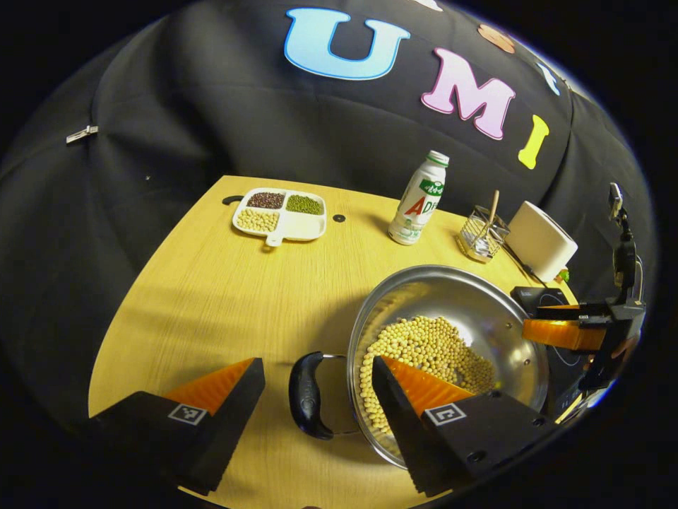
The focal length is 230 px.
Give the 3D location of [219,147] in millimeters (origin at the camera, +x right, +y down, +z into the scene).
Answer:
(-284, -303, 442)

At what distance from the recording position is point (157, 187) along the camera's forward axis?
441 millimetres

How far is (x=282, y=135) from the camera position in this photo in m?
0.479

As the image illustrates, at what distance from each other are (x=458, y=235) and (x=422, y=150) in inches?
12.43

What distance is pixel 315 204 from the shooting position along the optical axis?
1.431 feet

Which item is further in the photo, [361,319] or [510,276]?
[510,276]

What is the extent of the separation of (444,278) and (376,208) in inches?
12.76

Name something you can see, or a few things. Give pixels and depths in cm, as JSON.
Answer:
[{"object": "beans", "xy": [431, 346], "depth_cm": 24.5}]

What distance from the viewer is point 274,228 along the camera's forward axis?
0.342 metres

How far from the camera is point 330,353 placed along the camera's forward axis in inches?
8.44

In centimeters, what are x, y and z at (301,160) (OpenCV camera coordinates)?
(-9.4, -28.3, 54.3)

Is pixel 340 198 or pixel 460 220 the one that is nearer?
pixel 340 198

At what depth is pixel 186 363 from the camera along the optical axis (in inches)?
6.15

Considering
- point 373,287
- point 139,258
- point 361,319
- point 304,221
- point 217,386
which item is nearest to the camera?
point 217,386

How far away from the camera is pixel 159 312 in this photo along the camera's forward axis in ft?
0.610

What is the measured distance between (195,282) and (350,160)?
0.531m

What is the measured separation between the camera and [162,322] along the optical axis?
178 mm

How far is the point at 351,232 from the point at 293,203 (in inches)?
5.03
